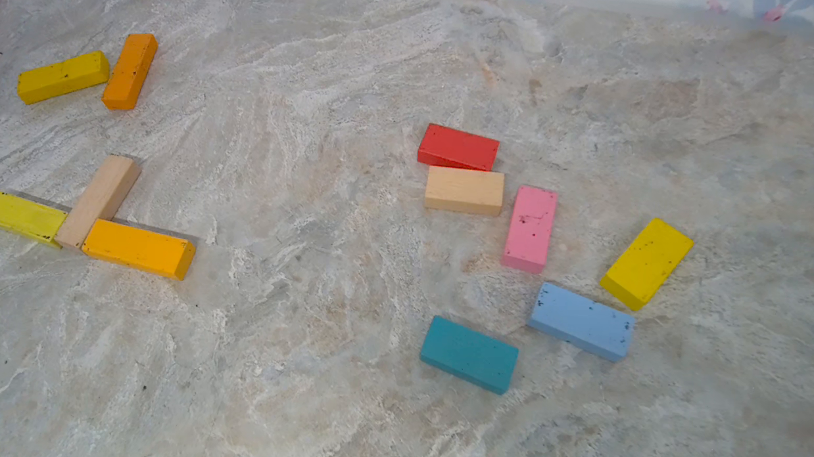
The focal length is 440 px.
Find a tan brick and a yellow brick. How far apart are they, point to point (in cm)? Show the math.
Tan brick: pixel (100, 201), depth ~ 38.3 cm
Yellow brick: pixel (22, 217), depth ~ 38.6 cm
Offset across the image ~ 7.1 cm
Depth offset = 38.6 - 38.3 = 0.3 cm
Total distance = sqrt(offset across the image**2 + depth offset**2) = sqrt(7.1**2 + 0.3**2) = 7.1 cm
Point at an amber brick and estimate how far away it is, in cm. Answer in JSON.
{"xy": [138, 248], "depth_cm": 35.8}
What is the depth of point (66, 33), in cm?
50.5
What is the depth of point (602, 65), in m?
0.404
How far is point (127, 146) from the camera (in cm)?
42.5
